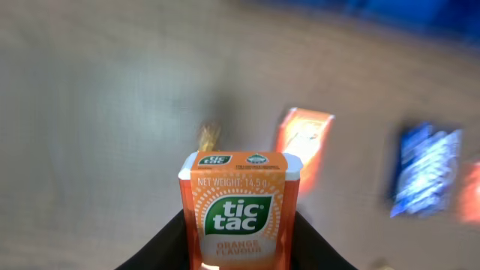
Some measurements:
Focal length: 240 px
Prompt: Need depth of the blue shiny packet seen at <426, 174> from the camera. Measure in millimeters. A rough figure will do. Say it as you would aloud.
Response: Two hundred sixteen millimetres

